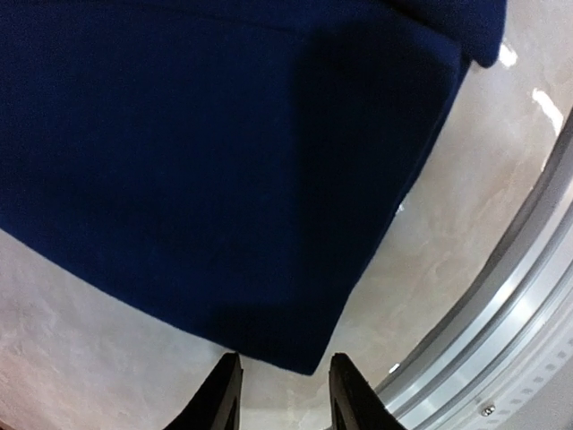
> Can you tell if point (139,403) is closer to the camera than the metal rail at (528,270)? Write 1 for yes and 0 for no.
0
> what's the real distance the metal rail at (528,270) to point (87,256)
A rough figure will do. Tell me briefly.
17 cm
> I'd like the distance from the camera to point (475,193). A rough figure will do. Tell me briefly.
Somewhere near 9 cm.
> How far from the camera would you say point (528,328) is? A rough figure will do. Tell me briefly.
Close to 11 cm.
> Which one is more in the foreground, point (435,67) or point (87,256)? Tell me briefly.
Looks like point (435,67).
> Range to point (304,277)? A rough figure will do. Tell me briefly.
Looks like 9 cm.
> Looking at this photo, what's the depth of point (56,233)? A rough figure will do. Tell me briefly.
Approximately 9 cm.
